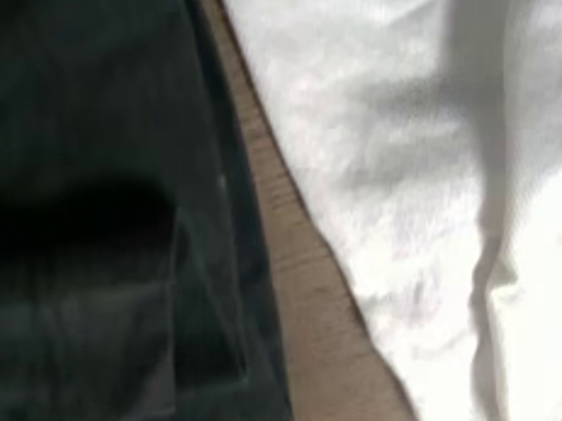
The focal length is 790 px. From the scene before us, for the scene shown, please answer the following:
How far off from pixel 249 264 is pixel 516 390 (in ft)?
0.246

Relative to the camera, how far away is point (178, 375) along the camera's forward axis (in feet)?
0.614

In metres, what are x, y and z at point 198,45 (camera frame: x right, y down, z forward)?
(-0.015, -0.029, 0.138)

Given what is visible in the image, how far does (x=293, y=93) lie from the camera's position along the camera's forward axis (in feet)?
0.477

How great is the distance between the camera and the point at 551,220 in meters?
0.153

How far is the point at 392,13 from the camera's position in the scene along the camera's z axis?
140mm

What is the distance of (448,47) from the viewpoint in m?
0.145

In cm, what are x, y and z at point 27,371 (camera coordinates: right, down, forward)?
(-5.7, 3.6, 17.2)

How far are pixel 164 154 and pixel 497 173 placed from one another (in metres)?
0.063

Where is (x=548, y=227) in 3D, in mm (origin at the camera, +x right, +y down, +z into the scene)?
(51, 3, 155)

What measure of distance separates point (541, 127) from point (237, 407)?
107 mm

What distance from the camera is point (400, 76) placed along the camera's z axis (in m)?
0.146

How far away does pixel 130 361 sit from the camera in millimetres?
177

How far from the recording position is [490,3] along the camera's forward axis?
0.140 meters

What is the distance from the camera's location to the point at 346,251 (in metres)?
0.170

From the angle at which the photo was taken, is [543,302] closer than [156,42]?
No

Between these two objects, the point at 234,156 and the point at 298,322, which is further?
the point at 298,322

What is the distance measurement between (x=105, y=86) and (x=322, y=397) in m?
0.111

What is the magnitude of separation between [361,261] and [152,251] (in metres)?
0.045

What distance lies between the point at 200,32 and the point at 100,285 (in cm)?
5.7
